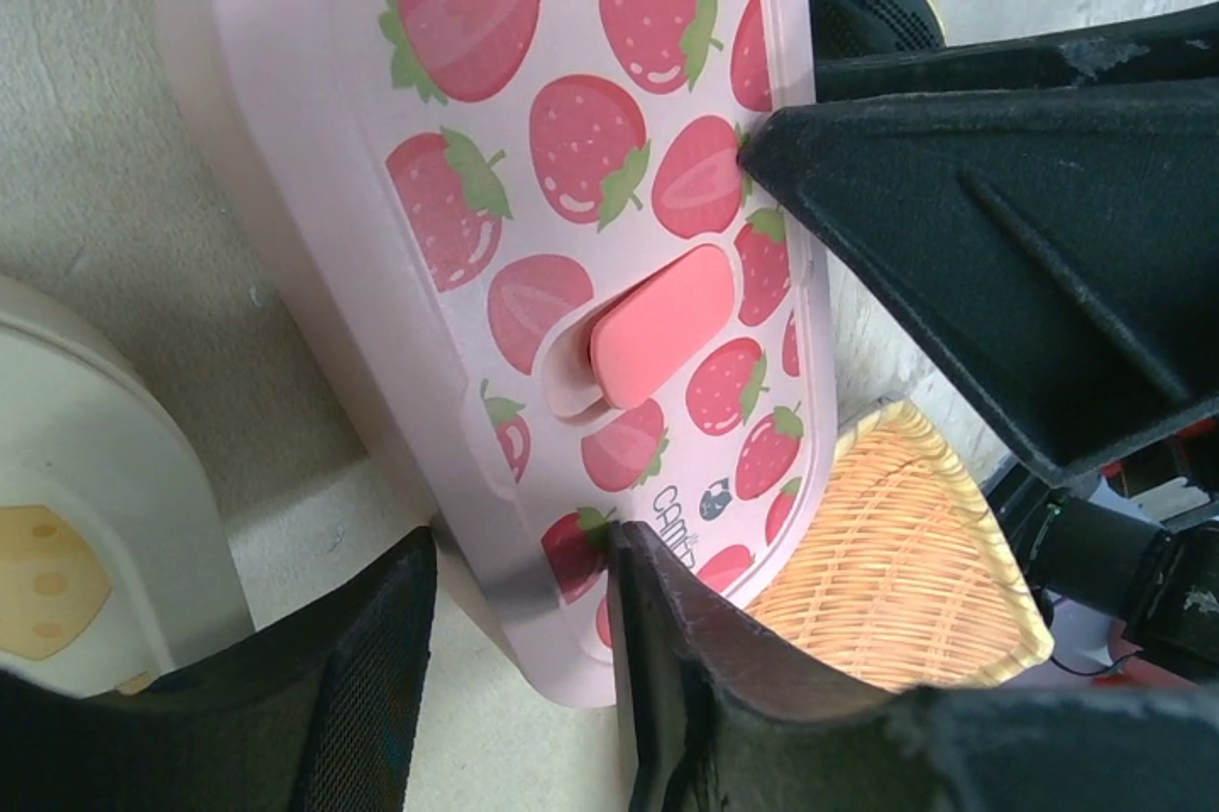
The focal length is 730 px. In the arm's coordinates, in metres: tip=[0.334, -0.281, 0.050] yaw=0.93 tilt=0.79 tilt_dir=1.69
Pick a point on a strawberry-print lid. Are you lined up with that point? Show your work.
Strawberry-print lid: pixel (517, 173)
Going straight down, the gripper lands at: (532, 531)
Offset right in the picture ≈ -0.012 m
Offset up in the picture ≈ 0.070 m
Picture right, in the arm's axes = (cos(yaw), sin(yaw)) = (cos(0.93), sin(0.93)) = (0.598, 0.802)
Picture up, in the arm's axes = (-sin(yaw), cos(yaw)) = (-0.802, 0.598)
Move = offset right * picture right + offset up * picture up = -0.012 * (0.598, 0.802) + 0.070 * (-0.802, 0.598) = (-0.063, 0.032) m
Target = tip + move = (0.334, -0.281) + (-0.063, 0.032) = (0.271, -0.249) m
Distance to move = sqrt((-0.063)^2 + 0.032^2) = 0.071 m
Lined up (within 0.02 m)? 0.071 >= 0.02, so no
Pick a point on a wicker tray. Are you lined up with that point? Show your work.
Wicker tray: pixel (896, 596)
Going straight down, the gripper lands at: (532, 531)
Offset right in the picture ≈ 0.221 m
Offset up in the picture ≈ -0.116 m
Picture right, in the arm's axes = (cos(yaw), sin(yaw)) = (cos(0.93), sin(0.93)) = (0.598, 0.802)
Picture up, in the arm's axes = (-sin(yaw), cos(yaw)) = (-0.802, 0.598)
Move = offset right * picture right + offset up * picture up = 0.221 * (0.598, 0.802) + (-0.116) * (-0.802, 0.598) = (0.225, 0.108) m
Target = tip + move = (0.334, -0.281) + (0.225, 0.108) = (0.559, -0.173) m
Distance to move = sqrt(0.225^2 + 0.108^2) = 0.250 m
Lined up (within 0.02 m)? 0.250 >= 0.02, so no
